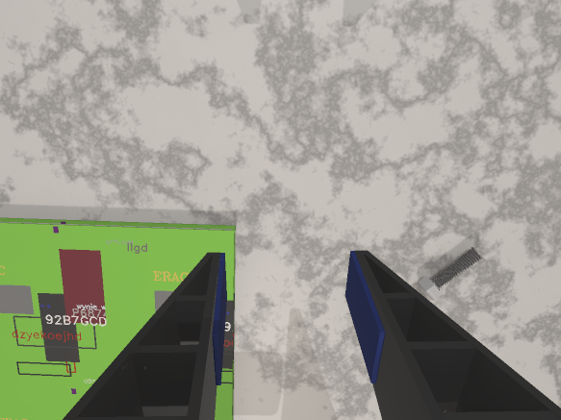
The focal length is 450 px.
Prompt: In which lateral direction, left or right, does the book located at (x=81, y=310) sit relative to the gripper?
Response: left

Prompt: Could you tell me how far to the left or right the bolt located at (x=448, y=273) is from the fingers (centimetres)? Use signs: + is left.
Response: -9.4

Prompt: fingertips—the spot at (x=59, y=84) distance (centimetres)?
Response: 16.4

Prompt: Give me the depth of the book located at (x=81, y=310). Report lengths in centimetres.
Response: 24.7

Prompt: Tell me the along-axis distance from the gripper's tips to the bolt located at (x=448, y=273). Report lengths in centimetres.
Response: 8.4

Prompt: Looking through the gripper camera, what's the vertical distance between the gripper's aim line and the book located at (x=81, y=310) (centimetres)? Positive means up.
Response: -8.5

